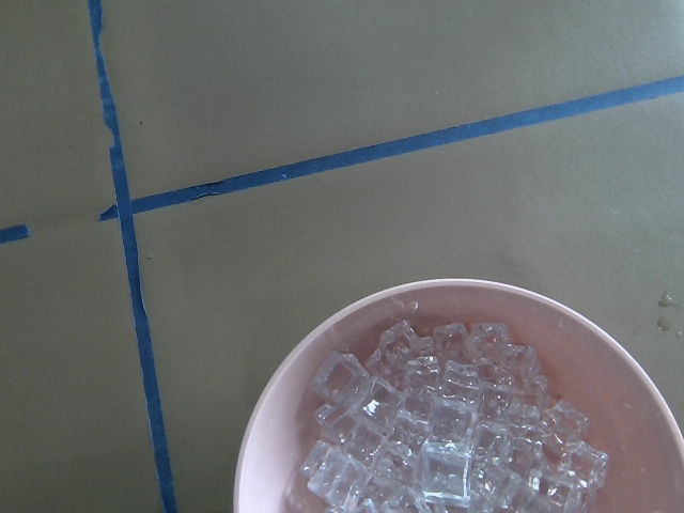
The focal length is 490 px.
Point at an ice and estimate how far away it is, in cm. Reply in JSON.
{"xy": [338, 376], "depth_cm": 28.3}
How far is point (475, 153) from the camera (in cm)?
33.1
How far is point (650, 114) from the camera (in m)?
0.324
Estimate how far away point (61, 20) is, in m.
0.363
